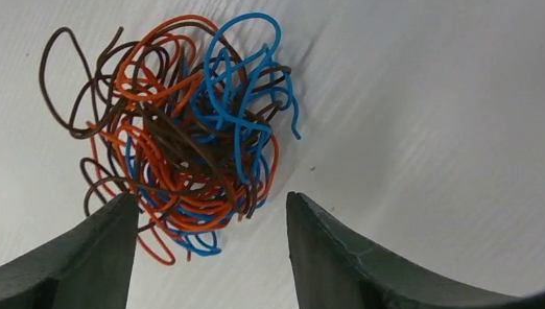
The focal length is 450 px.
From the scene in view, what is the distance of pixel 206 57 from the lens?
0.608 feet

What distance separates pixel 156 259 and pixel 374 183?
0.391 ft

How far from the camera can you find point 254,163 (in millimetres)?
198

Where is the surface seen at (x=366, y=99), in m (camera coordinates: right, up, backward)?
(0.040, 0.024, -0.201)

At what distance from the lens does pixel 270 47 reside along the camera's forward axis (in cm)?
20.2

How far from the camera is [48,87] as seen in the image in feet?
0.739

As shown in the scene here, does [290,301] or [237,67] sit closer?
[237,67]

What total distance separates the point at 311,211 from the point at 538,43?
12.5 cm

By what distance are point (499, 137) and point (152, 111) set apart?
142 mm

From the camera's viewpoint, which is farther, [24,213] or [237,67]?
[24,213]

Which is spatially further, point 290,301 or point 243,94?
point 290,301

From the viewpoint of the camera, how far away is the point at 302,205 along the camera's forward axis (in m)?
0.129

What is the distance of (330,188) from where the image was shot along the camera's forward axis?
0.697 ft

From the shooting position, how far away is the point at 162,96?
181 mm

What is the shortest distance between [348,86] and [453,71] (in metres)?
0.041

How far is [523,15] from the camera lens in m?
0.184

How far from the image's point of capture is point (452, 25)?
189 mm

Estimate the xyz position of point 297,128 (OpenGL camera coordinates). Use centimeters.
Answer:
(1.0, 1.2, -20.9)

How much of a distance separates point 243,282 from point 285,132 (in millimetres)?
81

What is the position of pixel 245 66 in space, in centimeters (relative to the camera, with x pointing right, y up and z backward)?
(-1.3, 4.0, -20.4)

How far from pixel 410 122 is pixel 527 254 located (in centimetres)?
7.4
